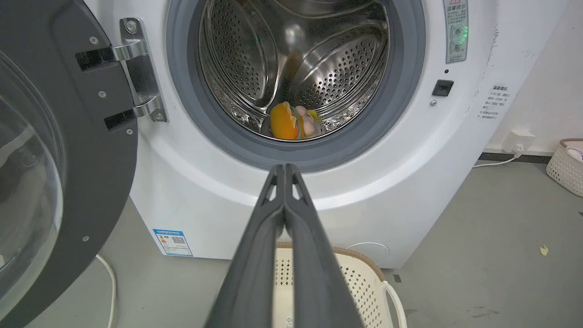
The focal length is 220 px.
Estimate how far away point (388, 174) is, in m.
0.387
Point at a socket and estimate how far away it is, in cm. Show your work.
Location: (519, 137)
Edges: (510, 152), (525, 130)
Size in pixels = √((525 - 510)² + (152 - 130)²) = 27 px
Real size ≈ 10.9 cm
Depth = focal length × real size / size in pixels = 220 × 10.9 / 27 = 88.8 cm
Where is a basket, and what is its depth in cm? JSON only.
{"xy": [369, 287], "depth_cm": 44.3}
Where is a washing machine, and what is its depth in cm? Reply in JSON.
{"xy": [146, 82], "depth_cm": 31.0}
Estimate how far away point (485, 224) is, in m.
0.705
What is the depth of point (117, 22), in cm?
26.6
